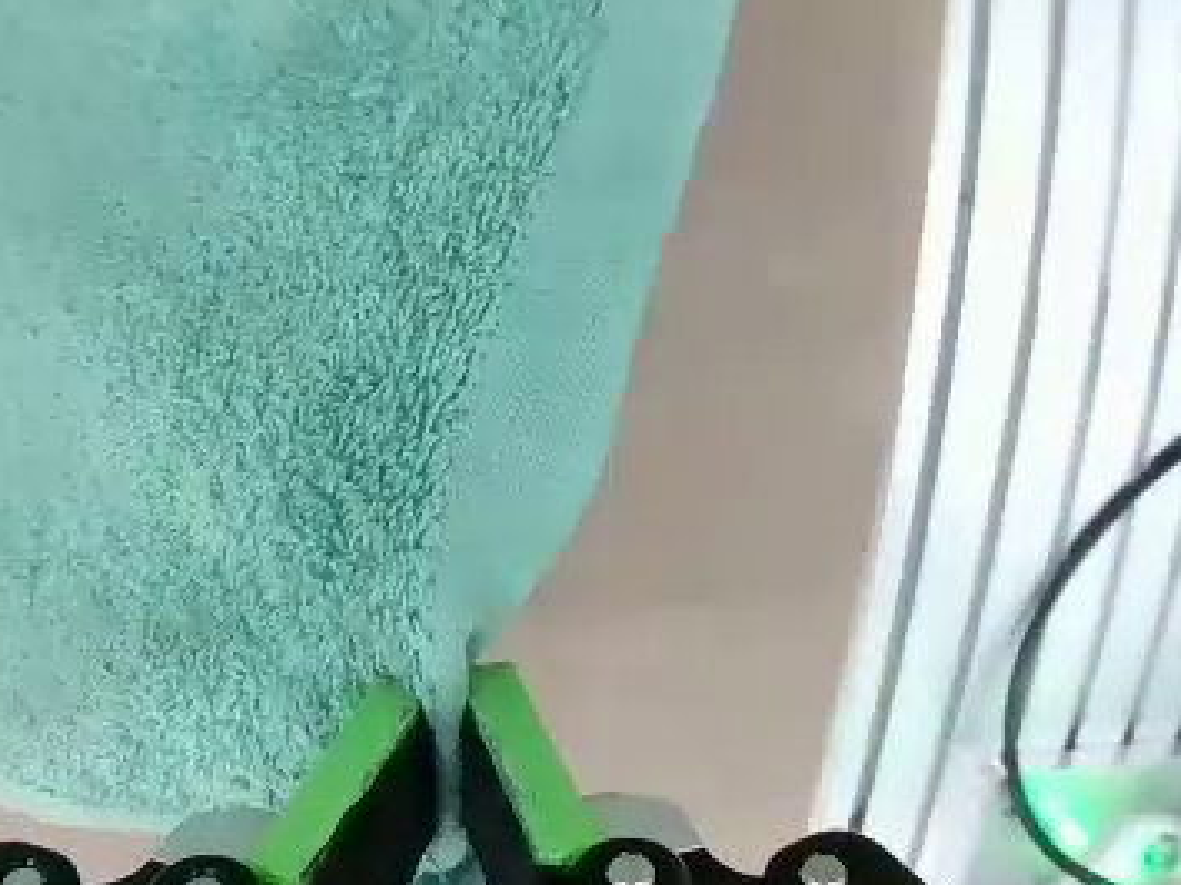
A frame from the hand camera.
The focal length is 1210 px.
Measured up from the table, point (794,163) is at 0.0 centimetres.
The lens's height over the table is 22.5 centimetres.
